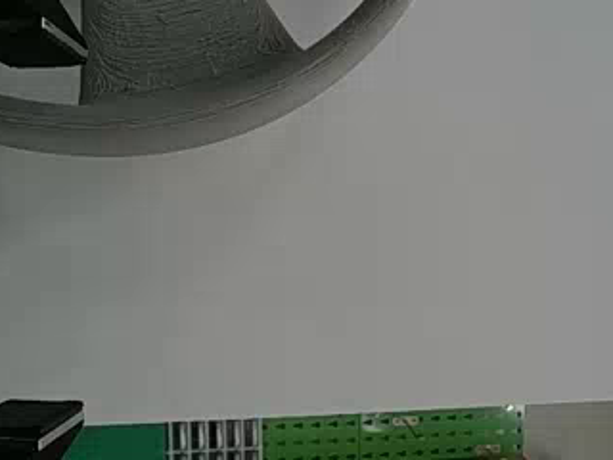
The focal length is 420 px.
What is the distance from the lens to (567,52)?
0.26 metres

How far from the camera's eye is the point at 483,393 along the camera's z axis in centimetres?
25.9

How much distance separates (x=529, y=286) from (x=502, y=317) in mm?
25

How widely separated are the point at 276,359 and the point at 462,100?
190mm

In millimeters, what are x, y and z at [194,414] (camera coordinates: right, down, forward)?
(-66, 109, 240)

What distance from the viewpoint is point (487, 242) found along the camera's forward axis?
0.25m

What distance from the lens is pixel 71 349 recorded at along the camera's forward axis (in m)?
0.23

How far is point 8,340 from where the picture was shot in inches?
8.96

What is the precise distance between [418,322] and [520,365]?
0.07 m

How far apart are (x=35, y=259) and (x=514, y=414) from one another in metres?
1.33

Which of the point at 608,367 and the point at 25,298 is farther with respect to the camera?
the point at 608,367

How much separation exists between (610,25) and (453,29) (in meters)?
0.10

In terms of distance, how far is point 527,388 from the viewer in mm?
261

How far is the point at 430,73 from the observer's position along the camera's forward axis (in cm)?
24.6

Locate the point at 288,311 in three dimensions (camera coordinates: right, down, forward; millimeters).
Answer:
(-11, 48, 244)

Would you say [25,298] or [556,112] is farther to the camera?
[556,112]

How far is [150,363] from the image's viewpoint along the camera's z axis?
23.7cm

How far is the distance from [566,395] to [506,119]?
7.01 inches

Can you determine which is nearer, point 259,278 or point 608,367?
point 259,278

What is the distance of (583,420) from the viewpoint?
133.1 centimetres

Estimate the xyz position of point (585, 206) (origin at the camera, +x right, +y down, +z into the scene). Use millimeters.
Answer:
(173, -15, 260)
